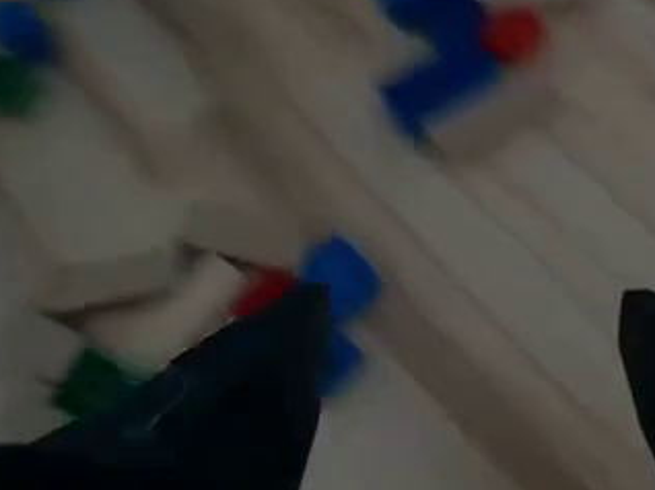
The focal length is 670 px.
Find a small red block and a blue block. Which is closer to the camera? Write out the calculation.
Small red block: pixel (518, 27), depth ≈ 39.3 cm
Blue block: pixel (334, 264), depth ≈ 34.5 cm
Comparison: 34.5 < 39.3
Closer to the camera: blue block
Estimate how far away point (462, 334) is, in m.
0.346
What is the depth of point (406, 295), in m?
0.357
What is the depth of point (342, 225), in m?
0.376
